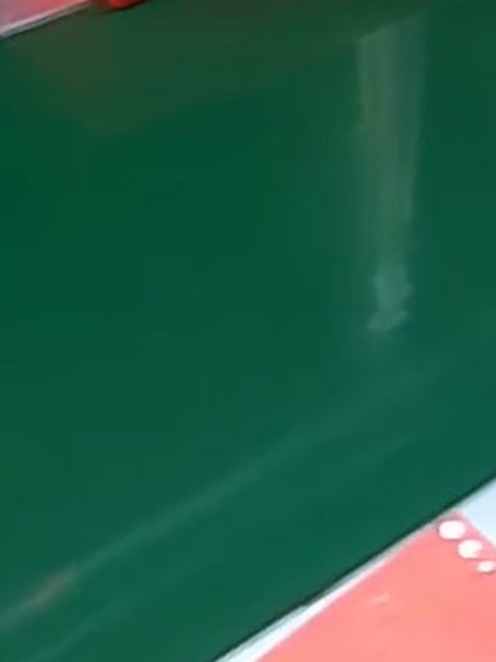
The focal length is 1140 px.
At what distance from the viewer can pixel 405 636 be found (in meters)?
0.38

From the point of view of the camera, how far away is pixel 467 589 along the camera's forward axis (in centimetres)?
39.5

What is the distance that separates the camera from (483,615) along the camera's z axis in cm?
38.8

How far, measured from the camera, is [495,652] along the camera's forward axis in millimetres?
379

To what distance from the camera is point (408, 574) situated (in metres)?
0.40
